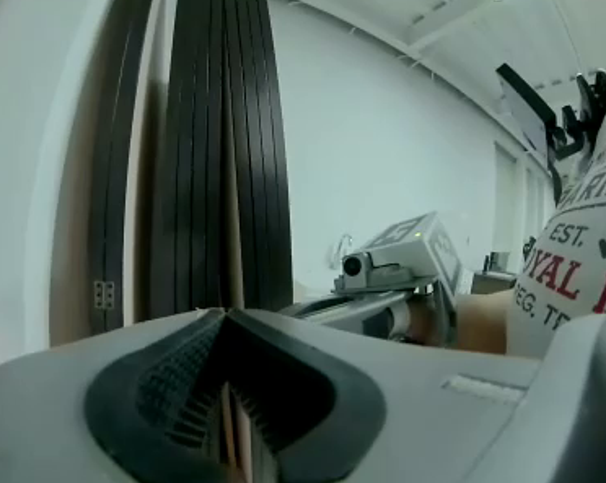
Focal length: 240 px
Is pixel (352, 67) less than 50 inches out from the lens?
No
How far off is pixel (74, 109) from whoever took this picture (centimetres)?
26.0 centimetres
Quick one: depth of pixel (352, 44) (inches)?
66.6 inches
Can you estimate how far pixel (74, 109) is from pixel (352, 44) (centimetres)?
215.4 centimetres
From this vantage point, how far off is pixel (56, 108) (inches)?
8.1 inches
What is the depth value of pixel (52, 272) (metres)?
0.301 metres
